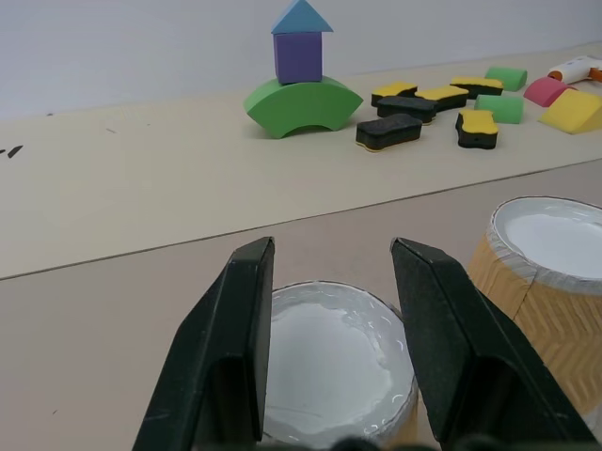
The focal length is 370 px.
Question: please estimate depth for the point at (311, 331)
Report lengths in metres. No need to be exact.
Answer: approx. 0.11 metres

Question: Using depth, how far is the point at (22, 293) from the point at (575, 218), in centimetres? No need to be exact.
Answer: approx. 31 centimetres

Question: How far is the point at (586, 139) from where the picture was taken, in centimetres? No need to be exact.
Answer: approx. 39 centimetres

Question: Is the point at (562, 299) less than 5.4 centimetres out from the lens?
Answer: nope

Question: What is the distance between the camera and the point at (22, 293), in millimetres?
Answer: approx. 240 millimetres

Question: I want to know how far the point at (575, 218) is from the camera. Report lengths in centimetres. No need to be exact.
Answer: approx. 15 centimetres

